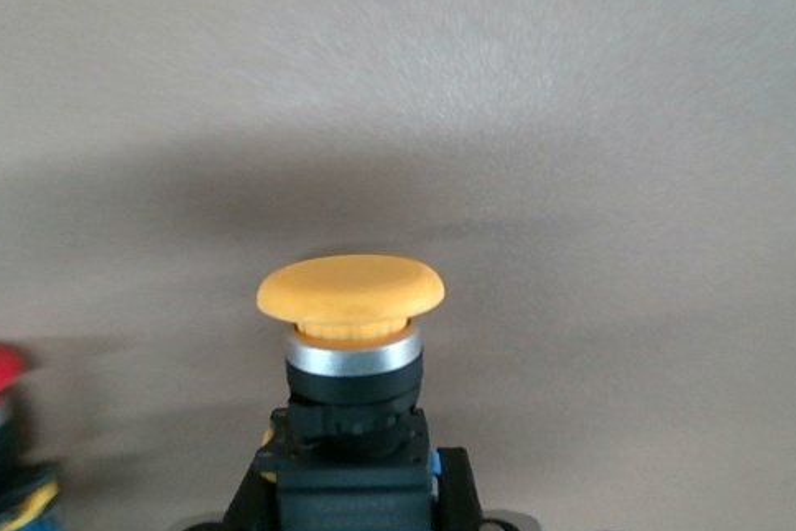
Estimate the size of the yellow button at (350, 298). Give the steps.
True size: about 4.1 cm
Edges: (257, 298), (443, 298)
Size in pixels = 443 - 257 = 186 px
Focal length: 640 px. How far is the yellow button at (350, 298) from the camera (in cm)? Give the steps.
Depth = focal length * true size / size in pixels = 640 * 4.1 / 186 = 14.1 cm
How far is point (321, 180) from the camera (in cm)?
18.3
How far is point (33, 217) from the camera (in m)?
0.180
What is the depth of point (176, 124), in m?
0.177
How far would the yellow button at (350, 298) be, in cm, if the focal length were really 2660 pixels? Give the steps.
Depth = focal length * true size / size in pixels = 2660 * 4.1 / 186 = 58.6 cm
